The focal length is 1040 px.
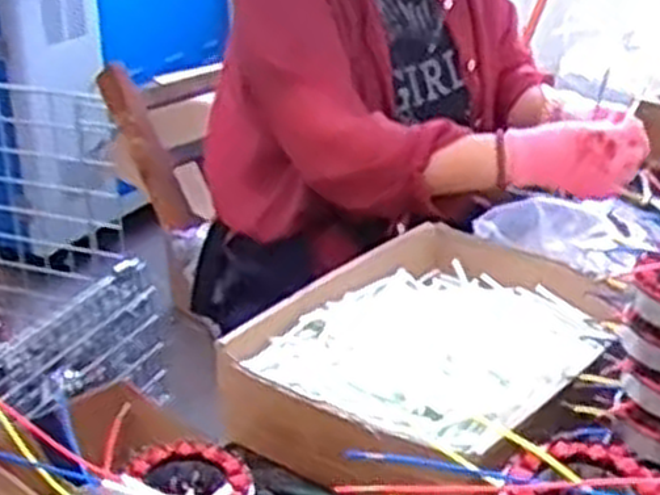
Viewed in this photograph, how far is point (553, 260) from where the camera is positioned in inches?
39.23

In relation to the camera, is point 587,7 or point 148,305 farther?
point 587,7

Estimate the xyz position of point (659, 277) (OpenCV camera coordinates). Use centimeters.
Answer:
(20.0, 1.8, 62.8)

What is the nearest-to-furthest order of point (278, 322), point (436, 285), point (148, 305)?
point (278, 322), point (436, 285), point (148, 305)

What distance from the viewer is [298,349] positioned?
0.843 meters

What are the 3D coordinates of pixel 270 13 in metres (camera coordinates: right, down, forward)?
(-0.064, -0.254, 1.157)

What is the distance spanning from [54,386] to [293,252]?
17.34 inches

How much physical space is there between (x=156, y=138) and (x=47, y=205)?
39.2cm

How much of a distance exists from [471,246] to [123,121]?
2.151ft

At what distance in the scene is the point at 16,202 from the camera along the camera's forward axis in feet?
5.658

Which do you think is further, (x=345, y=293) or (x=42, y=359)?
(x=42, y=359)

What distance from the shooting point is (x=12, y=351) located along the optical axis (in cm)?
143.8

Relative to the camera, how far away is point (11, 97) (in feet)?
5.413

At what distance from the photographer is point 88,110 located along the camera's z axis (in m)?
1.511

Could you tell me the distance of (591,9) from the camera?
1.869m

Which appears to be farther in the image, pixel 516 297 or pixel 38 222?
pixel 38 222

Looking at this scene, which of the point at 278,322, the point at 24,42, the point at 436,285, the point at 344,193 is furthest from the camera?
the point at 24,42

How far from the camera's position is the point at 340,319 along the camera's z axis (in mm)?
874

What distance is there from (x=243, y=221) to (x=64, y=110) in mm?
364

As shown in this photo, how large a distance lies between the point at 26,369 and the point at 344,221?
50.8 centimetres

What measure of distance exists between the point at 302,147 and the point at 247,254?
0.639 ft

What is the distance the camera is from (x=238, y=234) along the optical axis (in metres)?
1.326

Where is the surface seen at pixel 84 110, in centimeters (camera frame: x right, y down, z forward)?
(-34.9, -19.4, 151.1)
